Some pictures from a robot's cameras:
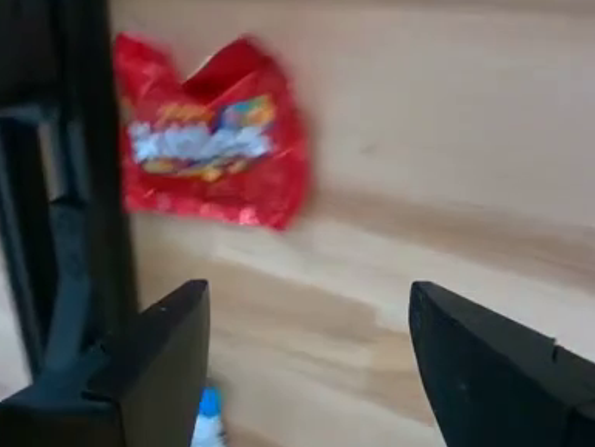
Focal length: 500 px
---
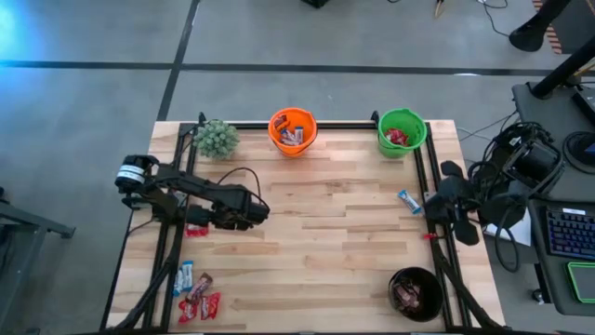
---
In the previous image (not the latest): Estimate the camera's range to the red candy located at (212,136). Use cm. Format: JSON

{"result_cm": 16.5}

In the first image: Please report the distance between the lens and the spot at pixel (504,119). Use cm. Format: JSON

{"result_cm": 13.8}

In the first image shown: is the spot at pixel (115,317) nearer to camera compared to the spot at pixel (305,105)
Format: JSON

{"result": false}

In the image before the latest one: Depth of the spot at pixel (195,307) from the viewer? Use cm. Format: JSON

{"result_cm": 9.0}

